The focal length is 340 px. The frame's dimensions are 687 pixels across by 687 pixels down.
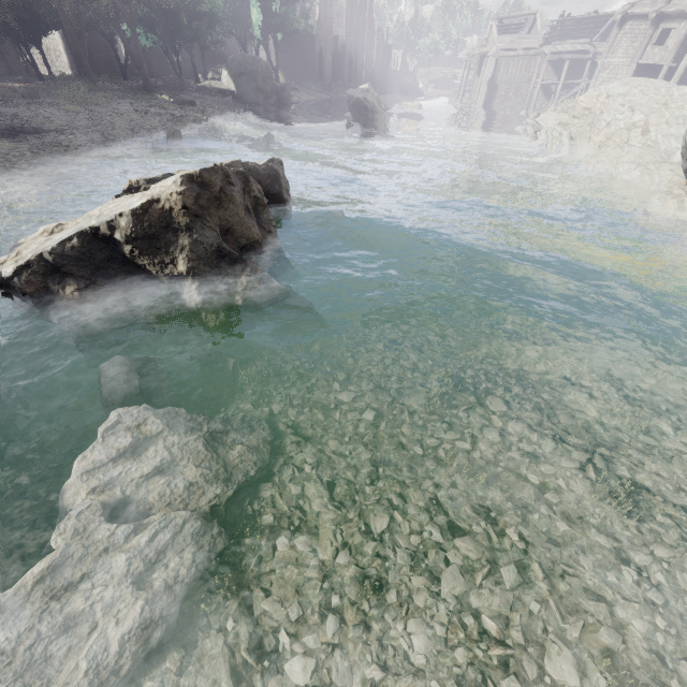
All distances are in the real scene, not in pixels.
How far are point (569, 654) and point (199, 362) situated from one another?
206 inches

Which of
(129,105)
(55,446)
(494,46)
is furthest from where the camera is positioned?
(494,46)

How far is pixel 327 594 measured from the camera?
119 inches

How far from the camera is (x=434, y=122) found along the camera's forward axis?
3741 cm

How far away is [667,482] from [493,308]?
3.71 meters

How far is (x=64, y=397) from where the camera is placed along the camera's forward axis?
4691mm

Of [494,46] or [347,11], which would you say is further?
[347,11]

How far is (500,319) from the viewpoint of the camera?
6355 mm

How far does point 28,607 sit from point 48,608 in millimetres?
131

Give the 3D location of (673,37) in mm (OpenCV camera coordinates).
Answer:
(23768, -22068, 24734)

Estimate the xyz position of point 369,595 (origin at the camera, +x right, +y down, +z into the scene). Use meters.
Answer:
(0.23, 2.20, 3.01)

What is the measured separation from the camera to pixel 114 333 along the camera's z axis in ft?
16.2

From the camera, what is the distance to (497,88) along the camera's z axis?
41625 mm

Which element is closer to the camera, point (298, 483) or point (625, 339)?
point (298, 483)

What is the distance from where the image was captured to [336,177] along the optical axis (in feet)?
49.3

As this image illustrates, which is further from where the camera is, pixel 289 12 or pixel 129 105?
pixel 289 12

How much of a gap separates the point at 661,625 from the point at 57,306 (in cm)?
694

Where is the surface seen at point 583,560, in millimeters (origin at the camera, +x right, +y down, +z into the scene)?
(2196, 1990, 3145)

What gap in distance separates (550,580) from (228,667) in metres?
2.79

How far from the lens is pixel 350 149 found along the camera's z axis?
20.7 metres

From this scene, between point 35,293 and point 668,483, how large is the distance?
24.9 feet

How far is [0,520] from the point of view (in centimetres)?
339

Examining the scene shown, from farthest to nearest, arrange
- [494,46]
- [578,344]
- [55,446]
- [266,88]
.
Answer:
[494,46] → [266,88] → [578,344] → [55,446]
